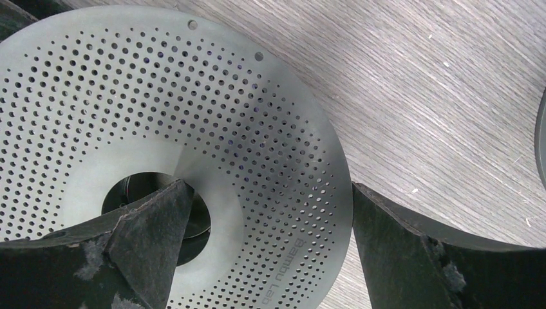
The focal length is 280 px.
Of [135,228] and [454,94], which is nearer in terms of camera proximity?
[135,228]

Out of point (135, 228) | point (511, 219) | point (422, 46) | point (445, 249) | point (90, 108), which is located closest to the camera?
point (445, 249)

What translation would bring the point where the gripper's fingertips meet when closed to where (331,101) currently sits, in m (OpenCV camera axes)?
(0.042, -0.054, 0.042)

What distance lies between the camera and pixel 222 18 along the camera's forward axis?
0.584ft

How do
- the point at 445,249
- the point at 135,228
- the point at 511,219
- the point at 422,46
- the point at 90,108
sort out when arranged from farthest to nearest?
the point at 511,219
the point at 422,46
the point at 90,108
the point at 135,228
the point at 445,249

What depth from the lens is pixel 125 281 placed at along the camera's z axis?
0.09 metres

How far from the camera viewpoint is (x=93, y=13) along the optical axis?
11.1cm

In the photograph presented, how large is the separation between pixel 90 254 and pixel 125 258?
0.059 ft

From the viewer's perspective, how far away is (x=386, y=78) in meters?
0.19

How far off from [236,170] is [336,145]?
0.05 m

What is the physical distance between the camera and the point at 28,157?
0.413ft

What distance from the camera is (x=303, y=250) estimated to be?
144 millimetres

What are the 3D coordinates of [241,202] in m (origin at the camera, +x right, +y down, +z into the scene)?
(-0.016, 0.023, 0.136)

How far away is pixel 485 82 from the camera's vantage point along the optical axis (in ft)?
0.62

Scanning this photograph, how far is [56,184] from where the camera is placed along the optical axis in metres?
0.13

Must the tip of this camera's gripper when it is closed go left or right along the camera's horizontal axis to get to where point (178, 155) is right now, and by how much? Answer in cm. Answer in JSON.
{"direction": "left", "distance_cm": 4.2}

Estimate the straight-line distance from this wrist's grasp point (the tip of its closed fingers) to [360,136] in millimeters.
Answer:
86

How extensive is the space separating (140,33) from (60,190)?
0.274ft

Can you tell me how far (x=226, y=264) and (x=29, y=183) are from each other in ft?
0.33

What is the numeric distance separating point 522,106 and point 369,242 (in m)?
0.17

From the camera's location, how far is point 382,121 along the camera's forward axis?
19.6 cm

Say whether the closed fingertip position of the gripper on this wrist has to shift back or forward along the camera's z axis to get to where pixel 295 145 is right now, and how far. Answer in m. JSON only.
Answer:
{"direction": "back", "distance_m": 0.020}

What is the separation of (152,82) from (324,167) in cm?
8.6

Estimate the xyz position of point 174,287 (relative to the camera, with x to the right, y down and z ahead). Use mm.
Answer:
(-54, 71, 149)

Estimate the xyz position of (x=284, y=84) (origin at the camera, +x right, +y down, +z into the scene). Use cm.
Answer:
(0.4, -3.1, 12.3)

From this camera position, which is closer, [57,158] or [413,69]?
[57,158]

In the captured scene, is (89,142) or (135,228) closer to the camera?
(135,228)
